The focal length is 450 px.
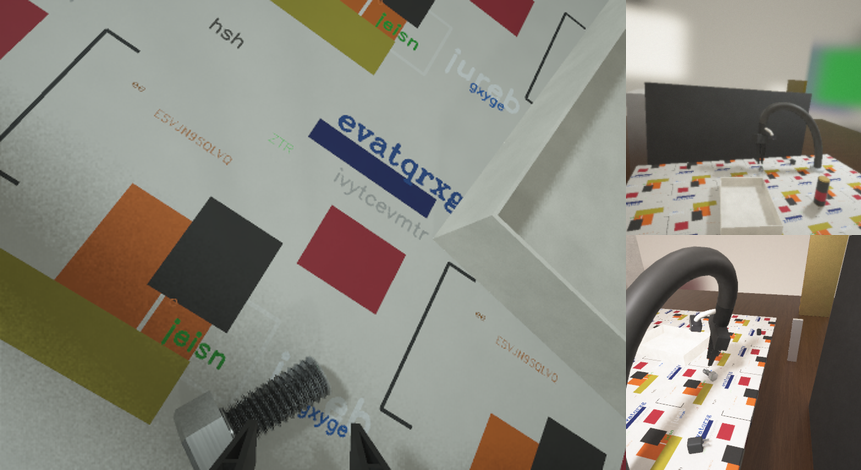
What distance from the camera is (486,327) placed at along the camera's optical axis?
0.801ft

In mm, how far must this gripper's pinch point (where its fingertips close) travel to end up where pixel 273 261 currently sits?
93

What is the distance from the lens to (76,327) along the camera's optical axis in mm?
190

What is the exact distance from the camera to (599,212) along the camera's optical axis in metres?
0.281

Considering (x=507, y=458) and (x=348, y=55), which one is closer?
(x=507, y=458)

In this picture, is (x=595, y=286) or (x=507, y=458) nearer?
(x=507, y=458)

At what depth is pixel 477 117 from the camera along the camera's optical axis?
0.275 m

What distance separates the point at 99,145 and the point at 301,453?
0.171 meters

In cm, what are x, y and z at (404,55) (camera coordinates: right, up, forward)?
(5.6, 10.9, 27.0)

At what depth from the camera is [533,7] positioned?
31.0 centimetres

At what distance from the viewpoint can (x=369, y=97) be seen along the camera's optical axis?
0.256 metres

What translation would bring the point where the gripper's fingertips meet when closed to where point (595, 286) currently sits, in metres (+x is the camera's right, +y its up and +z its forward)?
(0.172, 0.037, 0.121)

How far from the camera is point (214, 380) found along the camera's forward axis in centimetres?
20.0

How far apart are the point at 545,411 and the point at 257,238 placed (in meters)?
0.182

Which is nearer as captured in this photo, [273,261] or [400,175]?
[273,261]

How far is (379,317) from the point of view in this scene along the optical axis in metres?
0.228

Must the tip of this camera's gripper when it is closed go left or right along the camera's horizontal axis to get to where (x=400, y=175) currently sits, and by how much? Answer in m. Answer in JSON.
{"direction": "right", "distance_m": 0.052}

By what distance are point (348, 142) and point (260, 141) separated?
4.9 centimetres

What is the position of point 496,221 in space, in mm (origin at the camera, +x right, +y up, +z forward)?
(83, 6, 200)

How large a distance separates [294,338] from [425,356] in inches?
2.79

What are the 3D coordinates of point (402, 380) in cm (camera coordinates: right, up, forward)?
(4.5, -7.3, 22.5)

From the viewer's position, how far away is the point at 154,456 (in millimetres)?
187

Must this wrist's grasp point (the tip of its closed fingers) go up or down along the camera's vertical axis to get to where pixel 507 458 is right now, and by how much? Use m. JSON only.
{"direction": "down", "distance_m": 0.047}

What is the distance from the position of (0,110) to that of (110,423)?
0.479 ft

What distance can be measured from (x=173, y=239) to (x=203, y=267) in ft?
0.062
